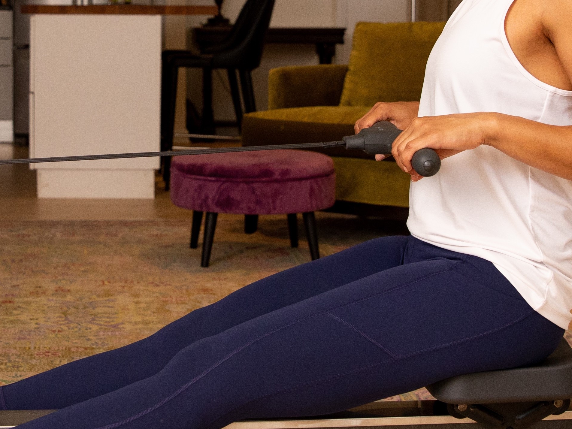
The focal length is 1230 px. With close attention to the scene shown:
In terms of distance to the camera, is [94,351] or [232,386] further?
[94,351]

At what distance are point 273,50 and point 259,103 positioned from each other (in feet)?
1.30

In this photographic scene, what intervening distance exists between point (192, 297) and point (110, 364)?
1.94 metres

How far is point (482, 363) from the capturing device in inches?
62.5

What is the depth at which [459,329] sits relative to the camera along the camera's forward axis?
1.56m

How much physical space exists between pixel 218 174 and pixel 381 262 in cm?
223

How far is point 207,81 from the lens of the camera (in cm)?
821

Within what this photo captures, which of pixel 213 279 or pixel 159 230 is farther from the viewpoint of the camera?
pixel 159 230

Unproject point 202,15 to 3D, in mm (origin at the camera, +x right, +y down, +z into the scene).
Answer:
(-559, -1329, 8161)

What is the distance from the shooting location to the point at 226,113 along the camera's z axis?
8.94 meters

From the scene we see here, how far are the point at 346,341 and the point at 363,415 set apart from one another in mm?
292

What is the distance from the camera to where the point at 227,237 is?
15.2 feet

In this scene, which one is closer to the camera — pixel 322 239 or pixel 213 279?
pixel 213 279

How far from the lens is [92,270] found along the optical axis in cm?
396

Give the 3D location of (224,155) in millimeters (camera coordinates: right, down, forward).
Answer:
(-239, -225, 4716)

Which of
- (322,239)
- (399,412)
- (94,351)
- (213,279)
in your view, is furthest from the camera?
(322,239)

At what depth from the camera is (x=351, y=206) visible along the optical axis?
188 inches

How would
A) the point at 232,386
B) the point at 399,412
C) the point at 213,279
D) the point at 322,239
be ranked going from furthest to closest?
the point at 322,239 → the point at 213,279 → the point at 399,412 → the point at 232,386

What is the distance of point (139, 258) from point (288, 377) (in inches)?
108

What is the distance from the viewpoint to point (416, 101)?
444 centimetres

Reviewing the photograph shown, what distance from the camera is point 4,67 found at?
8.16 m

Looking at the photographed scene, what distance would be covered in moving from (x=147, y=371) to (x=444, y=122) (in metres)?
0.53

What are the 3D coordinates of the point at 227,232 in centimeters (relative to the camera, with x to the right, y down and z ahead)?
(-23, 7, 473)
